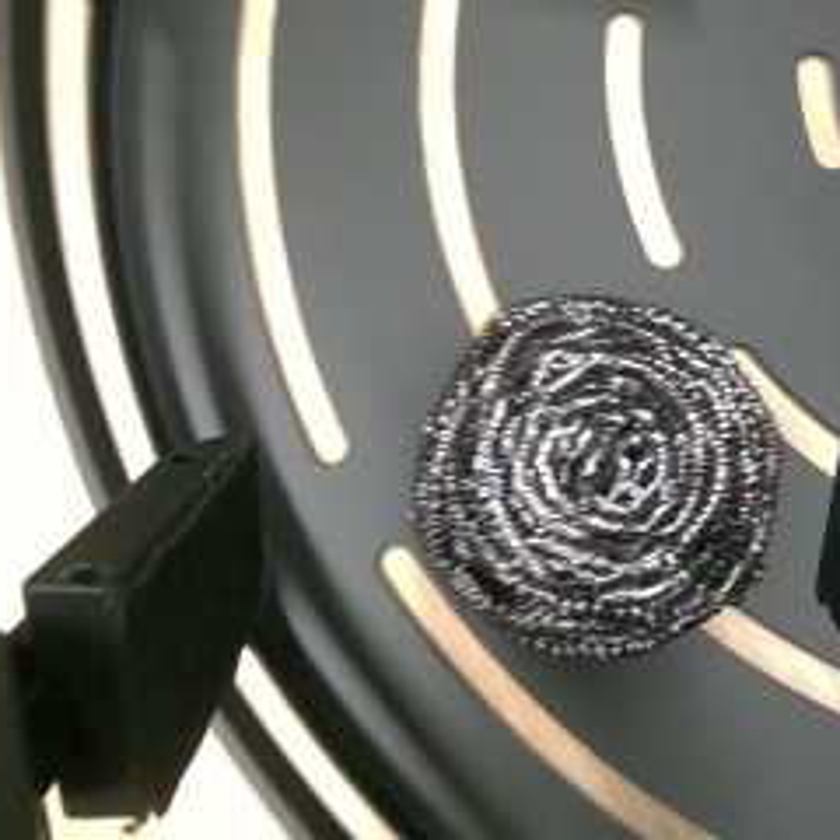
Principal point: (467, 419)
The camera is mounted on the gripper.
Prompt: What is the position of the round steel wool scourer expressed in the camera frame? Axes: x right, y forward, z up. Answer in centimeters.
Response: (2.1, 12.2, -0.7)

